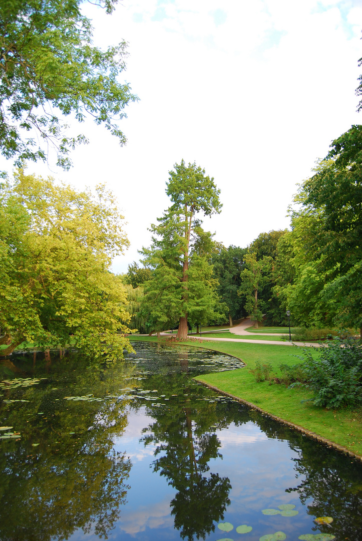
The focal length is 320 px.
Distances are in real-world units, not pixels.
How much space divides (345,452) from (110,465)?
427cm

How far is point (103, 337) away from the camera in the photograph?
1321cm

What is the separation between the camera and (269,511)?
4.26 metres

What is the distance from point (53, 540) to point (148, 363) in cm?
1582

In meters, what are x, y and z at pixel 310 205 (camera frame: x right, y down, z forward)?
(7.30, -3.66, 18.33)

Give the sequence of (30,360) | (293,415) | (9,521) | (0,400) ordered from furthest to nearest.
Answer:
(30,360) → (0,400) → (293,415) → (9,521)

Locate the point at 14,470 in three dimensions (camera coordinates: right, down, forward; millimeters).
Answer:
(-2840, 3399, 5527)

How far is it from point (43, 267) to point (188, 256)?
2175cm

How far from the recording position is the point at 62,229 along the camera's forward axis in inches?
727

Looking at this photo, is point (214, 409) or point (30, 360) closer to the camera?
point (214, 409)

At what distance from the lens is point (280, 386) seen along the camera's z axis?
405 inches

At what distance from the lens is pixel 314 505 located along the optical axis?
434 centimetres

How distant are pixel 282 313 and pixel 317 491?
47.7 metres

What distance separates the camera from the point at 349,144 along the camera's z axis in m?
5.80

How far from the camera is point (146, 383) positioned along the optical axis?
13125mm

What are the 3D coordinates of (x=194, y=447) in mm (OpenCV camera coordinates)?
(257, 3497, 6410)

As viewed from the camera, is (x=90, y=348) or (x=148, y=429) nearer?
(x=148, y=429)

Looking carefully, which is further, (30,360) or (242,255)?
(242,255)

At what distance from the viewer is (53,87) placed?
7.29 m

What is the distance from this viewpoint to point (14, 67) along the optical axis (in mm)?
7547

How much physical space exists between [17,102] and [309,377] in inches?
420

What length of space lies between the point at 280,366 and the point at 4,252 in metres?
9.44

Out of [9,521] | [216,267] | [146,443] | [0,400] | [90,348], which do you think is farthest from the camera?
[216,267]
